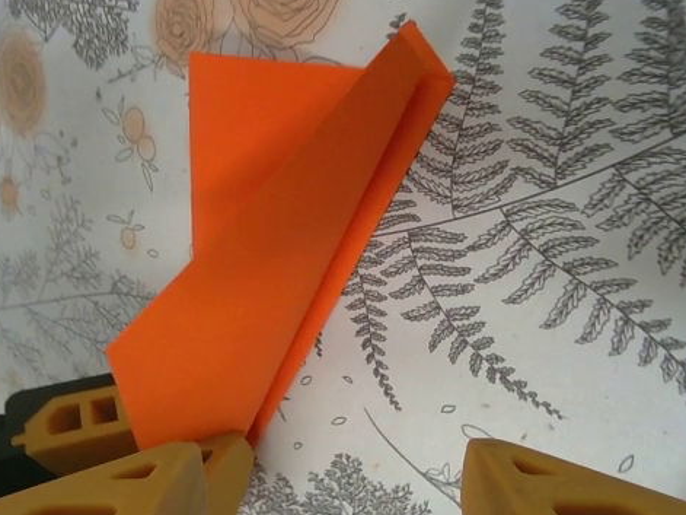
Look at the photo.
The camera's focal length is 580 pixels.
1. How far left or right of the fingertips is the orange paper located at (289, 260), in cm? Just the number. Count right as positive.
-1.1
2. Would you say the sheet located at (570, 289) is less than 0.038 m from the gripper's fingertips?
no
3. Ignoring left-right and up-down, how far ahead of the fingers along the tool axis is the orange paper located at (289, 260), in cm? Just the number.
5.6
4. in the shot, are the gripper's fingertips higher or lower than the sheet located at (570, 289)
lower
